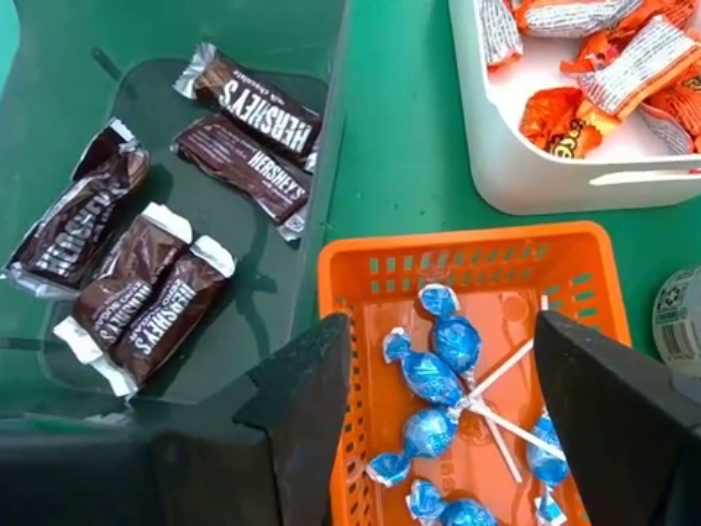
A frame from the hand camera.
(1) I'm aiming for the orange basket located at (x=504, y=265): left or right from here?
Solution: right
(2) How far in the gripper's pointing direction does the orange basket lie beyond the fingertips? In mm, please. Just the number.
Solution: 94
